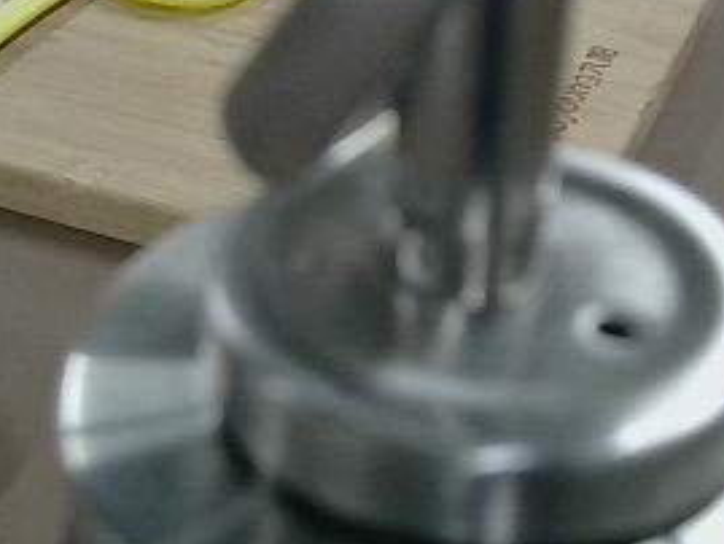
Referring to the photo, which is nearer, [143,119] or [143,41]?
[143,119]

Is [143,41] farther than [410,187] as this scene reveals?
Yes

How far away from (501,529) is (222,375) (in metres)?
0.04

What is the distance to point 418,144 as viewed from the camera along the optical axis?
0.15 metres

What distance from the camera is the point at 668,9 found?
469 millimetres

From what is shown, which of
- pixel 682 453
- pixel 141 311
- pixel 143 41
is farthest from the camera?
pixel 143 41

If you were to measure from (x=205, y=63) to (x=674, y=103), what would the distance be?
0.17m

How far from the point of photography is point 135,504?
15.2 cm

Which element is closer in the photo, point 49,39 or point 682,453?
point 682,453

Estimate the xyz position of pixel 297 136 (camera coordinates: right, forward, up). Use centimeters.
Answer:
(-0.7, 14.1, 1.5)

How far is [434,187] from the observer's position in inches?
5.86

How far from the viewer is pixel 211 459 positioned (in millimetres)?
156

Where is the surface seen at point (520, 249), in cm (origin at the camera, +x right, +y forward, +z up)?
(1.9, 15.2, 0.3)

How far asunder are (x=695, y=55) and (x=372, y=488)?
1.219 ft

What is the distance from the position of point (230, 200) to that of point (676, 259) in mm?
214

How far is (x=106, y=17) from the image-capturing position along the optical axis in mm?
458

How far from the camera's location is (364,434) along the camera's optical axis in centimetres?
14.1

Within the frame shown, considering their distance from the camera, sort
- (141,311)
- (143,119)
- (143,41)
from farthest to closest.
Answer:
(143,41) > (143,119) > (141,311)

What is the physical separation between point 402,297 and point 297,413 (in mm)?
22

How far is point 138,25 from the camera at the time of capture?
0.45 metres

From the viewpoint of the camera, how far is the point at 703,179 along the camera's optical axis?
0.40 meters

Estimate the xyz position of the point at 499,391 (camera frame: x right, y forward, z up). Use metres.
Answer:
(0.016, 0.144, -0.014)
